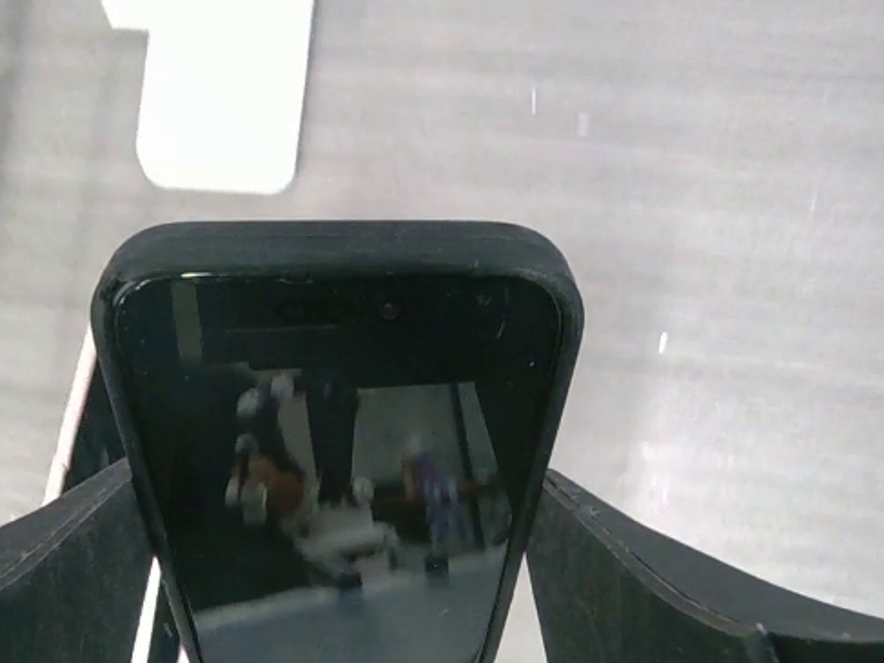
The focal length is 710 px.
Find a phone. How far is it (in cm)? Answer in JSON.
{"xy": [336, 393], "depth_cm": 10.7}
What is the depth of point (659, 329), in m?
0.277
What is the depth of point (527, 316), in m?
0.101
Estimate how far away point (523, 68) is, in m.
0.287
